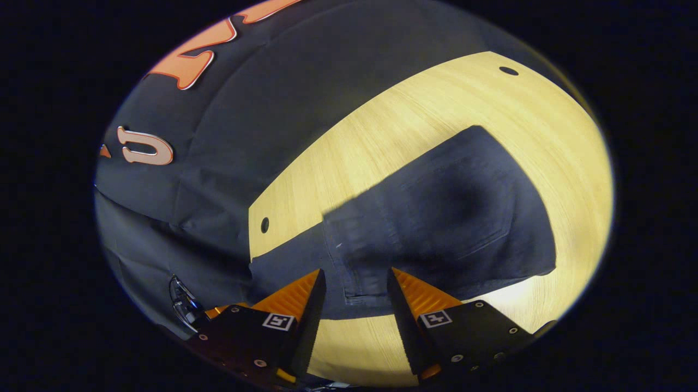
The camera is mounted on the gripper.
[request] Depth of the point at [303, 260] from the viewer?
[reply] 34.0 centimeters
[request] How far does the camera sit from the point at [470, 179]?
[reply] 19.6 centimeters
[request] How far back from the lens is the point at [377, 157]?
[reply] 33.1 centimeters
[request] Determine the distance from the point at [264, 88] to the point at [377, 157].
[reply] 28.9 centimeters
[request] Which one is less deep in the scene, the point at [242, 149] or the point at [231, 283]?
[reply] The point at [242, 149]
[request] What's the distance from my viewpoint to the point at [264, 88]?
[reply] 25.3 centimeters
